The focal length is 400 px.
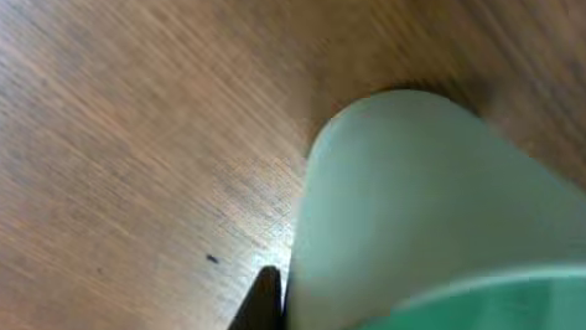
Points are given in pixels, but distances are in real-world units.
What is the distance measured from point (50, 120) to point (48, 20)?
3.4cm

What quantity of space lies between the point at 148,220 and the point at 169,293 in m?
0.041

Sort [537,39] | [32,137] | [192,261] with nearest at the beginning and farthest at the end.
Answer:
[537,39]
[32,137]
[192,261]

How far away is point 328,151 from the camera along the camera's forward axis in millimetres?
112

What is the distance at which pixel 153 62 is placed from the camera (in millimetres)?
122

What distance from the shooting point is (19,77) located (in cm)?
12.5

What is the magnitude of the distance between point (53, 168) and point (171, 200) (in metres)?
0.043

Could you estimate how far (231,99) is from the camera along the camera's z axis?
0.419ft

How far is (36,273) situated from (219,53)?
0.129 meters

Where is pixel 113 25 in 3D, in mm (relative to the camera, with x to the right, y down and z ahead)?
(-53, -41, 116)

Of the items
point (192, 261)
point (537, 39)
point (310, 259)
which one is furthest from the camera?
point (192, 261)

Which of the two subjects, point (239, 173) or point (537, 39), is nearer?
point (537, 39)

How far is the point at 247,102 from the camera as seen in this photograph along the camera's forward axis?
128mm

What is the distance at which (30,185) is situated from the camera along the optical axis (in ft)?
0.484

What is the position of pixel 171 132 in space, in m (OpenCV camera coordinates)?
(-0.041, -0.011, 0.134)

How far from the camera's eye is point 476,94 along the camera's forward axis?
0.125m

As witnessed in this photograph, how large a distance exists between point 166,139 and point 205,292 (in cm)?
7.5

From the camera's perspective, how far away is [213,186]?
0.478 ft

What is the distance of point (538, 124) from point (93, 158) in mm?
151

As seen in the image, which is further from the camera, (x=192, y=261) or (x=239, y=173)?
(x=192, y=261)

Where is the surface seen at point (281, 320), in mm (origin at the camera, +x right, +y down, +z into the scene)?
(-2, 28, 73)

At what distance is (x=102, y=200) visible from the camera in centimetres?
15.0

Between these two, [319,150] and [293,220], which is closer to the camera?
[319,150]
